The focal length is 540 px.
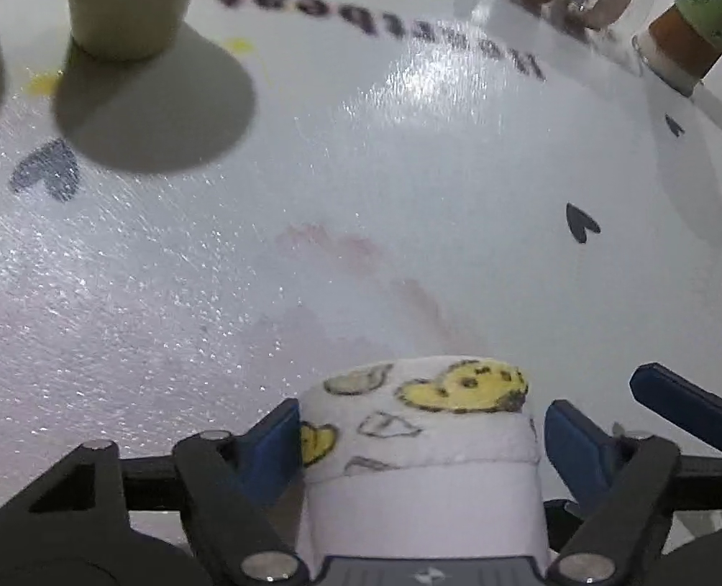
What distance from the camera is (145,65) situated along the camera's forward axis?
21.2 centimetres

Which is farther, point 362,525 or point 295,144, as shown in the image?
point 295,144

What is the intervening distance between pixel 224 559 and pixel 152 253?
0.430 feet

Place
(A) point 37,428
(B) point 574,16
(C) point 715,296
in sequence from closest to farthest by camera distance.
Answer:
(A) point 37,428
(C) point 715,296
(B) point 574,16

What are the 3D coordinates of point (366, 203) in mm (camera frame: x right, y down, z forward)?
(2, -37, 219)

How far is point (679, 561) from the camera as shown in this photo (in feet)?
0.17

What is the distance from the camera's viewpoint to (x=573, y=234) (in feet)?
0.85

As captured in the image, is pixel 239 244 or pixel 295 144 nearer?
pixel 239 244

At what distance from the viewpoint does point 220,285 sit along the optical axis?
179 millimetres

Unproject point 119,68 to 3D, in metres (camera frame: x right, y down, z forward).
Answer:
(-0.110, -0.097, 0.206)

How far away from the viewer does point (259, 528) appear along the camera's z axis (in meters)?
0.07

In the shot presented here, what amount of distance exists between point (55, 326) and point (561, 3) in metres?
0.43

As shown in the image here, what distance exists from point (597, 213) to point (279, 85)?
18.4 centimetres

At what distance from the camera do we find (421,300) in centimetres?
20.6

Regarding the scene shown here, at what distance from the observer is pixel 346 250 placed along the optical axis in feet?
0.67

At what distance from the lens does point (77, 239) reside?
0.17m

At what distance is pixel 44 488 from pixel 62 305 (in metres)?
0.09

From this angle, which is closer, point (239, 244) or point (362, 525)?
point (362, 525)

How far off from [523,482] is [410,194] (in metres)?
0.15

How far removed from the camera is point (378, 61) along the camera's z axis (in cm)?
26.8

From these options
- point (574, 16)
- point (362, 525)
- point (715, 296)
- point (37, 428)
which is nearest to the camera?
point (362, 525)

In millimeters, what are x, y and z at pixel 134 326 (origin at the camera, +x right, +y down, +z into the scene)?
(-73, 11, 162)

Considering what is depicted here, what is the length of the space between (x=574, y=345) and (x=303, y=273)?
0.12 m
